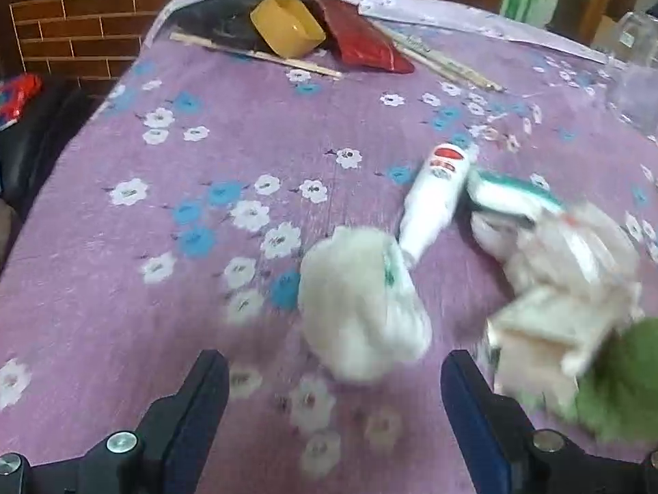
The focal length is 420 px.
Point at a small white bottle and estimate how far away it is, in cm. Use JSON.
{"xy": [432, 200], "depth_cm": 23.8}
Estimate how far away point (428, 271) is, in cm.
23.5
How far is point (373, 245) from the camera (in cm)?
17.3
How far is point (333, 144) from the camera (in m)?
0.30
